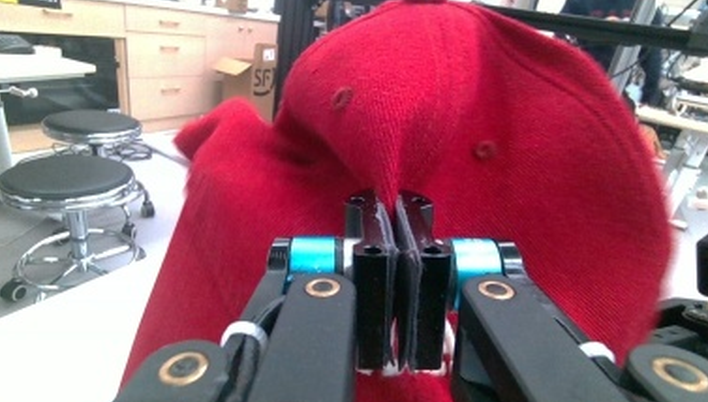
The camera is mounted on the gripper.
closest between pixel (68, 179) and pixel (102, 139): pixel (68, 179)
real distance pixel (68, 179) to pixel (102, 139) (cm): 38.2
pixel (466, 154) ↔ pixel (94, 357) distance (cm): 37.4
